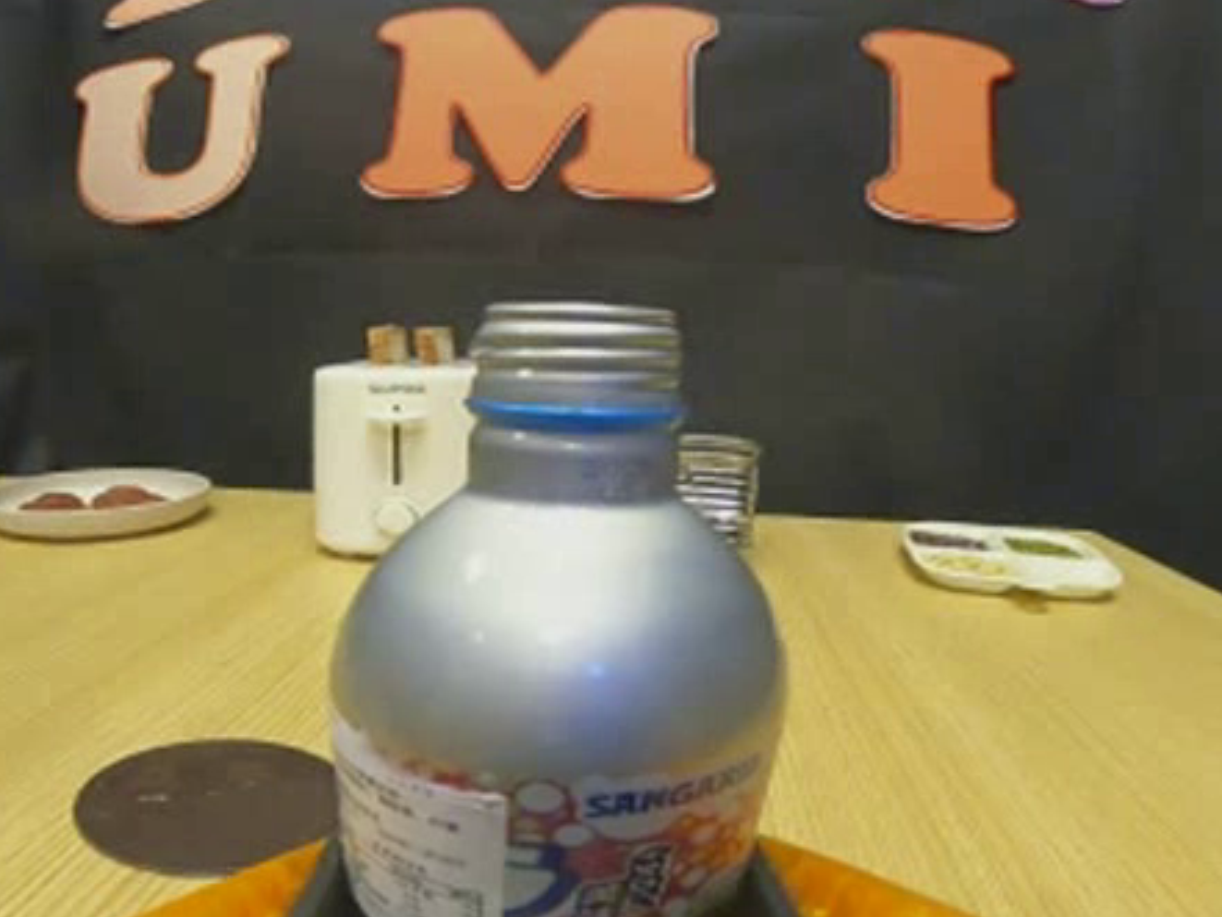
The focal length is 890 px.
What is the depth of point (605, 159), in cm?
90.3
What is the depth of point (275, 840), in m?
0.27
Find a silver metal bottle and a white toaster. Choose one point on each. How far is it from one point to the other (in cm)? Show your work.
Silver metal bottle: pixel (558, 671), depth ≈ 10.7 cm
White toaster: pixel (394, 450), depth ≈ 69.3 cm
Offset in the image plane ≈ 13.4 cm
Depth offset = 69.3 − 10.7 = 58.6 cm
Straight-line distance = √(offset in the image plane² + depth offset²) = √(13.4² + 58.6²) = 60.1 cm
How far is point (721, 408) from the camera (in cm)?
93.8
